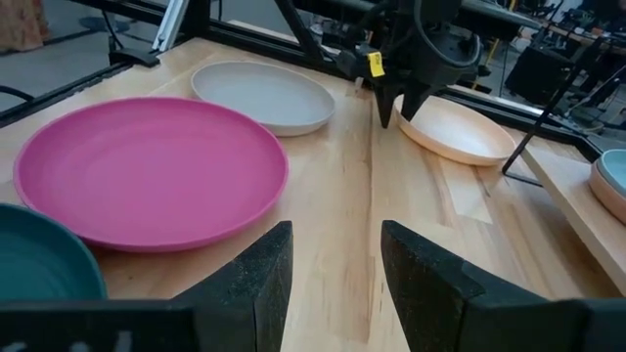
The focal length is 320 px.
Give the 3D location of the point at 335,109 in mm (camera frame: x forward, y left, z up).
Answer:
(458, -36, 99)

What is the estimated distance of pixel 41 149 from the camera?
0.23m

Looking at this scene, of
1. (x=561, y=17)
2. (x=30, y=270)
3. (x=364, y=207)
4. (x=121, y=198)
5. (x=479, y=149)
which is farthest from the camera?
(x=561, y=17)

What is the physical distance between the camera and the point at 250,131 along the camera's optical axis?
0.32m

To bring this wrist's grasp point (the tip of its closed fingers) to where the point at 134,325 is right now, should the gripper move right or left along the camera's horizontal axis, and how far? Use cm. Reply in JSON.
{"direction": "left", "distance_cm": 3.0}

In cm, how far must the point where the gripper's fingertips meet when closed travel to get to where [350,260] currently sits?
14.6

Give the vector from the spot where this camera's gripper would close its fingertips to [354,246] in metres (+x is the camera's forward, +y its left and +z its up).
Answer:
(0.149, -0.025, -0.038)

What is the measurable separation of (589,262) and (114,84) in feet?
1.79

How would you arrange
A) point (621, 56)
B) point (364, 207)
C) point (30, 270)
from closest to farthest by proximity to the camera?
point (30, 270) < point (364, 207) < point (621, 56)

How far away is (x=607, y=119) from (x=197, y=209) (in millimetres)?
4489

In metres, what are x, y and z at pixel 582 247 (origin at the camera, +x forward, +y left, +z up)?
(0.330, -0.285, -0.074)

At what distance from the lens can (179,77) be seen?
0.42 m

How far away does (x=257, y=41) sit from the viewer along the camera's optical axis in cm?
55.8

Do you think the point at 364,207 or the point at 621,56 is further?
the point at 621,56

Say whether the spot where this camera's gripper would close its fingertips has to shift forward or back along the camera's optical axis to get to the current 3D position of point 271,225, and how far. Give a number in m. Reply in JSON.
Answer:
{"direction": "forward", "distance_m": 0.146}

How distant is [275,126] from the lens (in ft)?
1.14

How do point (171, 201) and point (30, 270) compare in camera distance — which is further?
point (171, 201)

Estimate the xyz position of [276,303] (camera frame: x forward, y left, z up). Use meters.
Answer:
(0.079, 0.009, -0.032)

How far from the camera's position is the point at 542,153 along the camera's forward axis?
393 mm

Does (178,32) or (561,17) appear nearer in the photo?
(178,32)

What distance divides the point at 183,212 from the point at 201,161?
66 millimetres

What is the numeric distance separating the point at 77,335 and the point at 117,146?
0.946 ft

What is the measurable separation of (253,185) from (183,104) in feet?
0.41

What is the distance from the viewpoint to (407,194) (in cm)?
33.5

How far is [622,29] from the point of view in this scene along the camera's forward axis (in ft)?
10.67

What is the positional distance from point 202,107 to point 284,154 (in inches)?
4.40

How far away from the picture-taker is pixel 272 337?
7.6 centimetres
